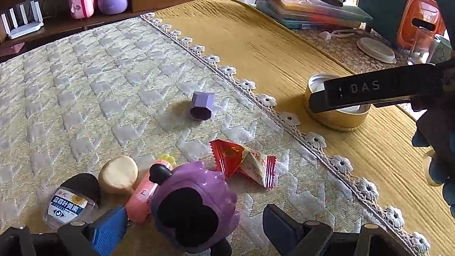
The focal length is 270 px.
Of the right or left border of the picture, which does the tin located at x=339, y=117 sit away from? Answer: left
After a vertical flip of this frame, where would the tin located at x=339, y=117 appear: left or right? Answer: right
